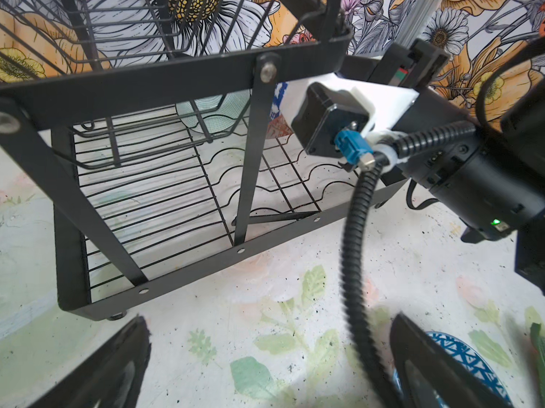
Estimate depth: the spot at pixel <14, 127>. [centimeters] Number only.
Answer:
8.2
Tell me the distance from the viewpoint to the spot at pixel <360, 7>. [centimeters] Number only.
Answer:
53.7
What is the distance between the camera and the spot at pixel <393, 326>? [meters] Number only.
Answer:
0.099
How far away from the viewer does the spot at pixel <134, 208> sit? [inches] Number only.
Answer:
12.6
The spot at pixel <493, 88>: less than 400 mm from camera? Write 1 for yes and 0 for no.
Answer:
0
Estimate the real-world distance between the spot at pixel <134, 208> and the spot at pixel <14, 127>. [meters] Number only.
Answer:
0.257
